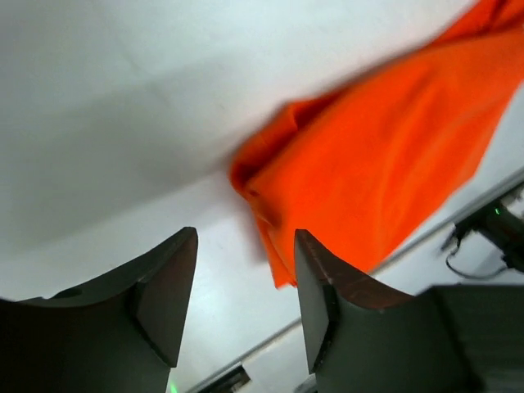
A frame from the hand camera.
Prompt: Find the orange-red t-shirt and give the pixel.
Response: (385, 164)

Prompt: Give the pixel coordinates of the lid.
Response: I can't tell, because I don't see any lid.

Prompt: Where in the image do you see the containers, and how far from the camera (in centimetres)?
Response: I can't spot any containers.

